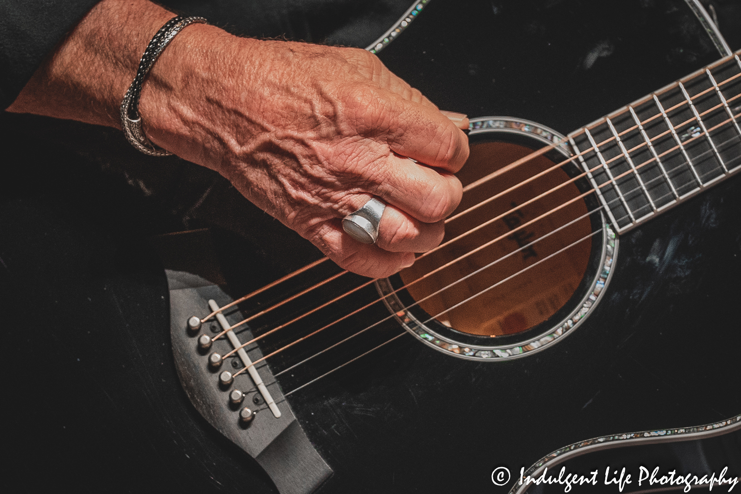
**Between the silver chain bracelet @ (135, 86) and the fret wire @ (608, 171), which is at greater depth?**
the fret wire

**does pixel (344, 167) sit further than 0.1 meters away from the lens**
yep

